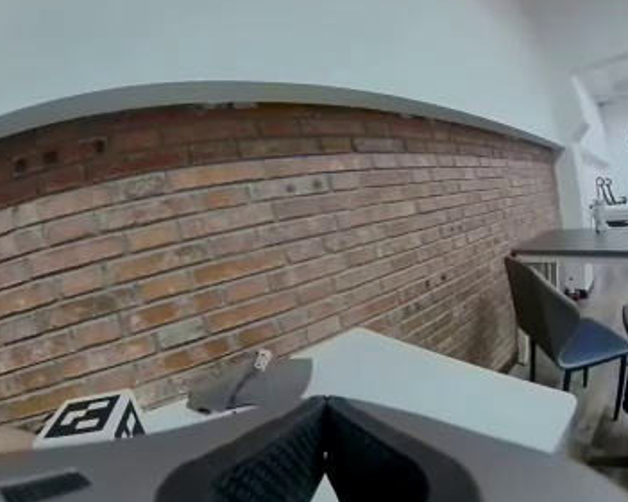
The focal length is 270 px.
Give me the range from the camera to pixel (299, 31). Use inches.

24 in

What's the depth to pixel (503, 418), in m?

0.32 m

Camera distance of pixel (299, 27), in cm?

60 cm

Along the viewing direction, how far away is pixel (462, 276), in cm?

112 cm

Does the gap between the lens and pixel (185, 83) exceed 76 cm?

no

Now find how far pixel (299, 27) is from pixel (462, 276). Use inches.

44 in

